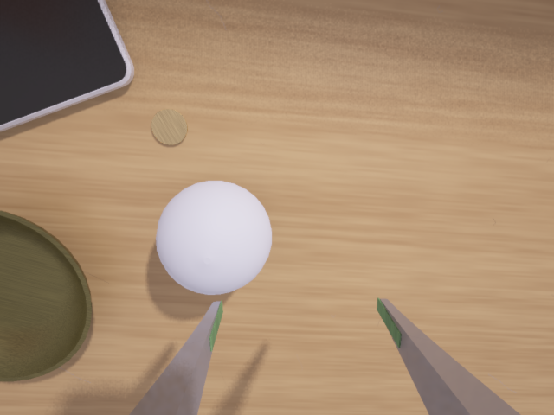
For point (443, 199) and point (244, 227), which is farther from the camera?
point (443, 199)

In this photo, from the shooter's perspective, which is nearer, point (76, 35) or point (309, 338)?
point (76, 35)

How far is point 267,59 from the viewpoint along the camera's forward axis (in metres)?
0.195

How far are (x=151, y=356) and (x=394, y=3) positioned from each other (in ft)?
0.981

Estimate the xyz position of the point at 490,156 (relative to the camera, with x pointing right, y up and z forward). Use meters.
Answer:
(0.148, 0.035, 0.220)

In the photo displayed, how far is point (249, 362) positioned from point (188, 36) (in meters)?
0.238

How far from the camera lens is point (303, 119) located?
0.206 metres

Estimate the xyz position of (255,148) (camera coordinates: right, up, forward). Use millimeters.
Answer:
(-14, 39, 209)

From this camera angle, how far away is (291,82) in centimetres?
19.9

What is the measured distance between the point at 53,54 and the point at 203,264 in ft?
0.488

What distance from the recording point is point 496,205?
0.754ft

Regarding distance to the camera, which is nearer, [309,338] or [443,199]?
[443,199]

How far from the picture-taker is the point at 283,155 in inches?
8.32

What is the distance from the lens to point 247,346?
0.820 ft

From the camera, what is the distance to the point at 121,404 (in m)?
0.258

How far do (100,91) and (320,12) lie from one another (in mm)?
139

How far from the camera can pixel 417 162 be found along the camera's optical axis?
218mm
